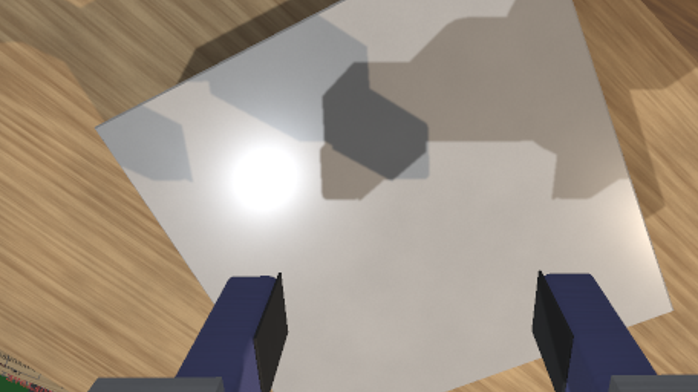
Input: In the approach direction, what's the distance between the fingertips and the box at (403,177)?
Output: about 2.2 in
